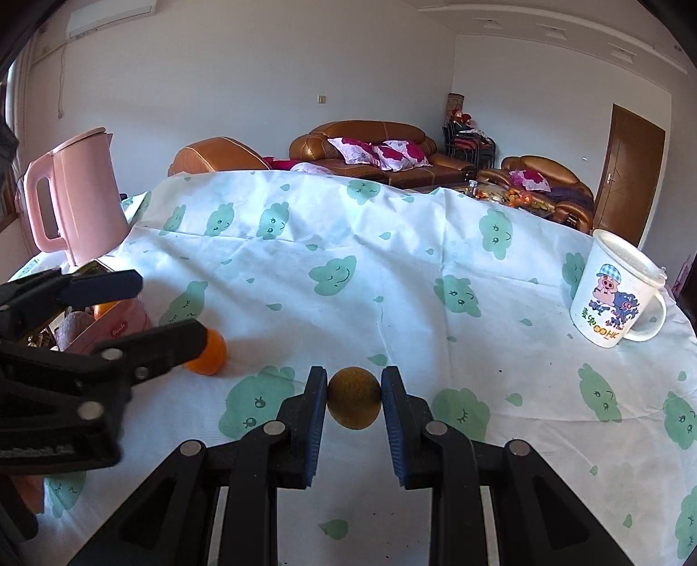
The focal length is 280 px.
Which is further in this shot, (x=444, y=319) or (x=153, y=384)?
(x=444, y=319)

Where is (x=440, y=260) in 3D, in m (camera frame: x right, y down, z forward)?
(0.104, -0.026, 0.305)

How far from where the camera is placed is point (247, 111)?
6.741 feet

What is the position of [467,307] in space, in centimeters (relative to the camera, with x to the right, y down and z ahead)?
(10.7, 2.1, 23.5)

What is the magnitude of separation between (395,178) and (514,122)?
2.568 m

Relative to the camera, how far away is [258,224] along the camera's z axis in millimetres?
356

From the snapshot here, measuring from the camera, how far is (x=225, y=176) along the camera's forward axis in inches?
15.82

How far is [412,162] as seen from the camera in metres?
2.689

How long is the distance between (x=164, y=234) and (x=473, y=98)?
4711 mm

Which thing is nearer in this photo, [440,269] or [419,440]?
[419,440]

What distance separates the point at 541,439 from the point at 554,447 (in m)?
0.013

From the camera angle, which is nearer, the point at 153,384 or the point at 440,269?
the point at 153,384

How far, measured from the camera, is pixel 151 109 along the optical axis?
4.850 feet

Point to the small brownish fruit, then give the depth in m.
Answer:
(354, 404), 0.110 m

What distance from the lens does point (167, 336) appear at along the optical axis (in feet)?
0.304

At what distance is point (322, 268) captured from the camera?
0.941 ft

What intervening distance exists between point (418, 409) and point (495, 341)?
15.0cm

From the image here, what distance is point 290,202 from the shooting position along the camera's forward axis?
358 millimetres
